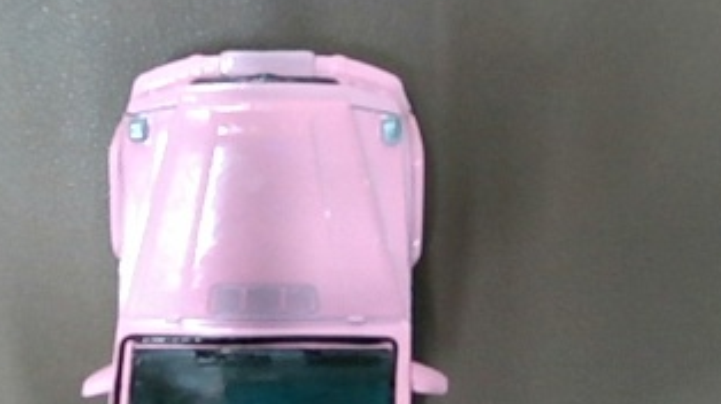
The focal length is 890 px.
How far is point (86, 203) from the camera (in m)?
0.164
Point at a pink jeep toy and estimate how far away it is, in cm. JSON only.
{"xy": [265, 168], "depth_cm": 13.3}
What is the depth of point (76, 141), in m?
0.162
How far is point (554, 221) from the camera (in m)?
0.166
